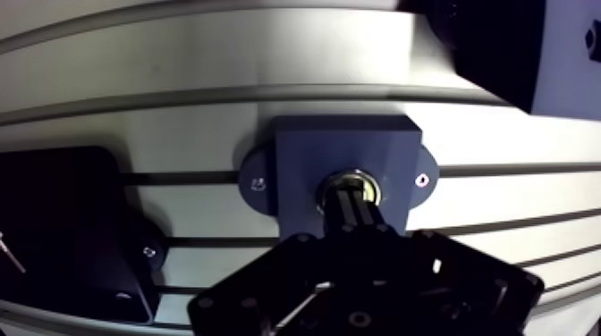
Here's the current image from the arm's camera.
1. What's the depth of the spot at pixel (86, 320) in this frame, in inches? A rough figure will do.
11in.
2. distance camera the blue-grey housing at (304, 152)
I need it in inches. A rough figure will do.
7in.
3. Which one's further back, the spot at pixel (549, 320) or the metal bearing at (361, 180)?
The spot at pixel (549, 320).
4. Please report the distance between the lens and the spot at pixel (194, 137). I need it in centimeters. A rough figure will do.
19cm.
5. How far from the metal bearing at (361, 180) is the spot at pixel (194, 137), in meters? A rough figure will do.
0.10m.
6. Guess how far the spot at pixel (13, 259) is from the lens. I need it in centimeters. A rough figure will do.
22cm.
